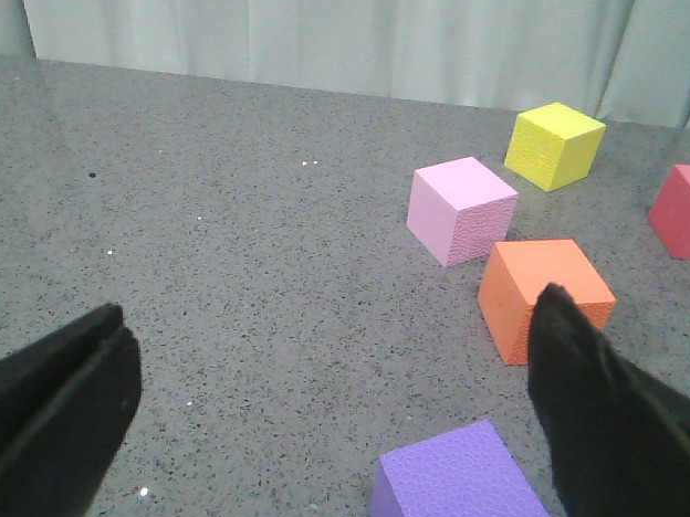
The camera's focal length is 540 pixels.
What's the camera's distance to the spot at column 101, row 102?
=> 0.638 m.
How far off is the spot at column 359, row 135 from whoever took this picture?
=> 0.616 m.
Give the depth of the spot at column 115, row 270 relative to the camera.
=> 0.426 m.
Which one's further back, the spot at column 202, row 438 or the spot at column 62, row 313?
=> The spot at column 62, row 313.
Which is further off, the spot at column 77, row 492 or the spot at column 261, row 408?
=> The spot at column 261, row 408.
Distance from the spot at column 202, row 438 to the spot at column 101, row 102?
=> 0.473 m.
